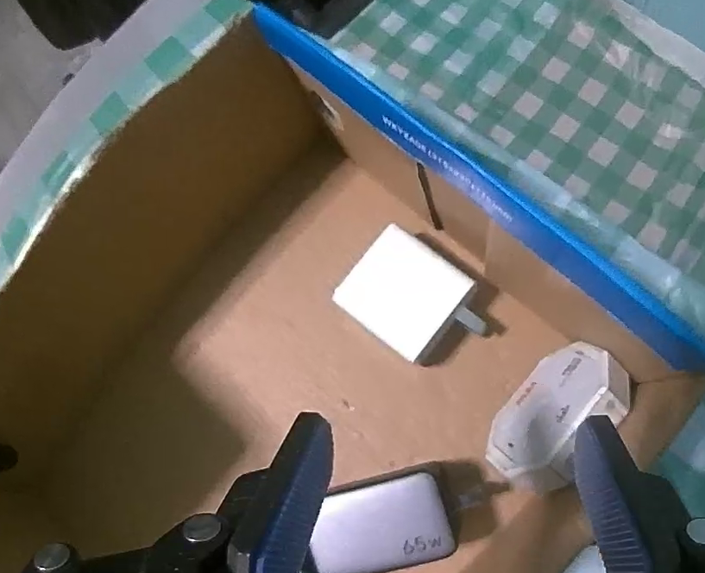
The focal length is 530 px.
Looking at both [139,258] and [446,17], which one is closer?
[139,258]

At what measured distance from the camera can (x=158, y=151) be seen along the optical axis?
0.732ft

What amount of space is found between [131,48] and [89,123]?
69mm

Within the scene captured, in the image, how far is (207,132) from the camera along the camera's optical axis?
9.30 inches

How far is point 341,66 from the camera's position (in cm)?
18.1

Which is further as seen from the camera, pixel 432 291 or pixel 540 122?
pixel 540 122

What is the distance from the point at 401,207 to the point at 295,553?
0.219 metres

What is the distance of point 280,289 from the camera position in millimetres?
288

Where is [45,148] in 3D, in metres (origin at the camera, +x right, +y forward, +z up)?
(-0.254, 0.370, 0.108)

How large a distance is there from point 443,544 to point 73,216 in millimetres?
210

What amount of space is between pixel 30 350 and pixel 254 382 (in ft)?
0.402

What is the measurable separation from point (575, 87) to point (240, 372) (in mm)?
591

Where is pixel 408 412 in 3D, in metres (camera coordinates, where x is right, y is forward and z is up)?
(0.027, 0.256, -0.062)

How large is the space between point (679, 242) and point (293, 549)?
602 mm

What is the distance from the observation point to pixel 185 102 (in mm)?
214

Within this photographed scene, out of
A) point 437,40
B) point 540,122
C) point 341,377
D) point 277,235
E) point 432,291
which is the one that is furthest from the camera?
point 437,40

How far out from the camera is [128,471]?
0.286 meters

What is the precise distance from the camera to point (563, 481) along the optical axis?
191mm

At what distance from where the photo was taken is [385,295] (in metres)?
0.245

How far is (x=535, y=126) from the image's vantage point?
0.645 metres

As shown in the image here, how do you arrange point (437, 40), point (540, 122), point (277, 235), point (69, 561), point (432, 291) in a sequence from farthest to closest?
point (437, 40) > point (540, 122) > point (277, 235) > point (432, 291) > point (69, 561)

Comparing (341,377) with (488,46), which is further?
(488,46)

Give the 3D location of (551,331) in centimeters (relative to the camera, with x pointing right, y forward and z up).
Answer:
(9.7, 24.7, -2.2)
